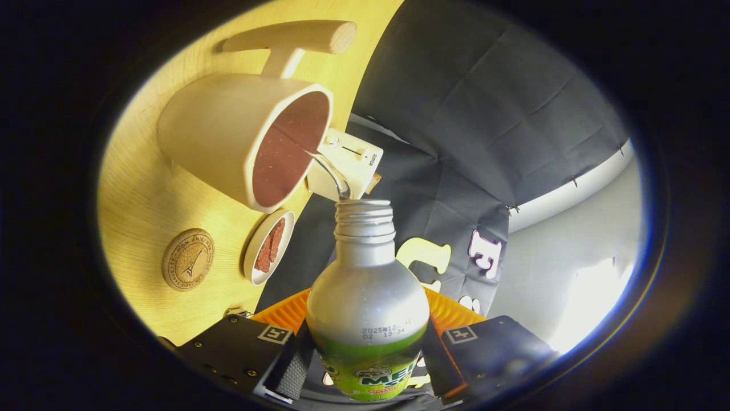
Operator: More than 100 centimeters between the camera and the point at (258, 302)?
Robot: no
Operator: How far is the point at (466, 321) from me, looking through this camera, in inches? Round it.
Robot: 3 inches
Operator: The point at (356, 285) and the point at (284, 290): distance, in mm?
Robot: 657 millimeters
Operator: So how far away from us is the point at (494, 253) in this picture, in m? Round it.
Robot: 1.07 meters
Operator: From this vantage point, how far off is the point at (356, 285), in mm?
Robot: 77 millimeters
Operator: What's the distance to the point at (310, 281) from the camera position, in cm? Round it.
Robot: 63 centimeters
